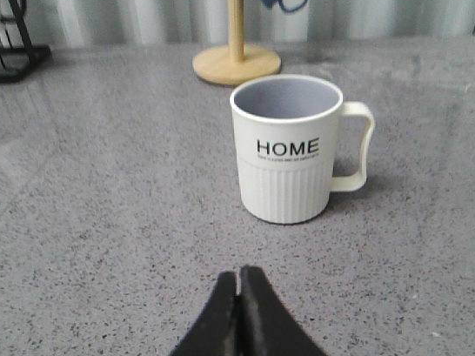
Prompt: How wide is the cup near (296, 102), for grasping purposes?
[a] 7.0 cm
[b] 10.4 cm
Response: [b] 10.4 cm

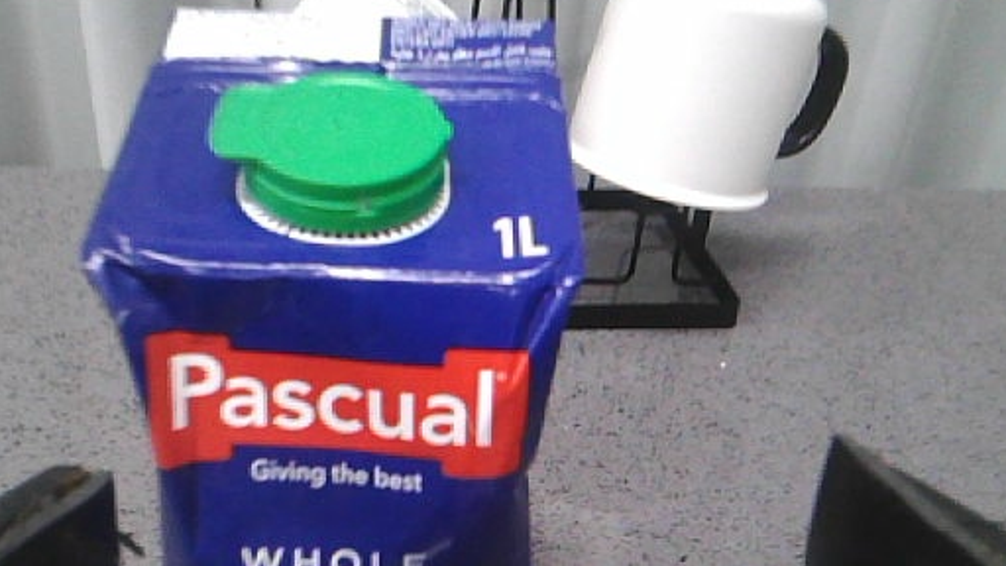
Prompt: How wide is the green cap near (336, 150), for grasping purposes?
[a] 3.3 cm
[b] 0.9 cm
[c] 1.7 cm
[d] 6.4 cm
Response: [a] 3.3 cm

